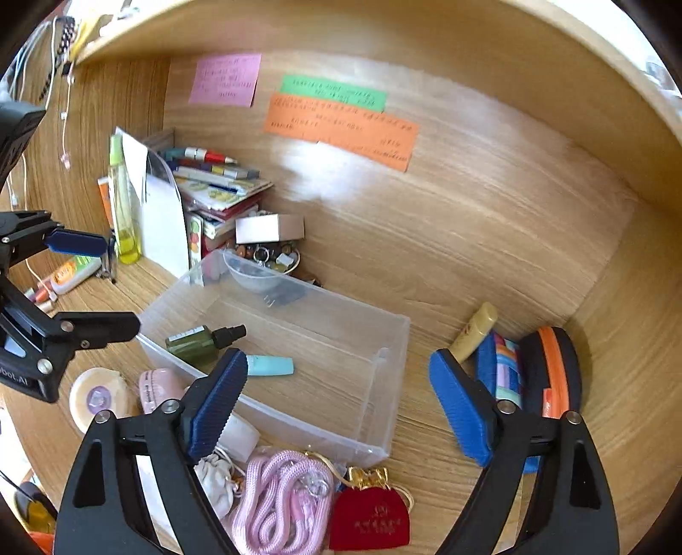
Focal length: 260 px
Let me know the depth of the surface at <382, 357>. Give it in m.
0.313 metres.
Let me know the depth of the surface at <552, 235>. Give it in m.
0.245 metres.
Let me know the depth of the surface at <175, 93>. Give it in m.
0.320 metres.
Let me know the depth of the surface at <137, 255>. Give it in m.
0.355 metres.
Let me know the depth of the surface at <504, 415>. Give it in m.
0.063 metres.
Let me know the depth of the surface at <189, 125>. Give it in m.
0.351 metres.
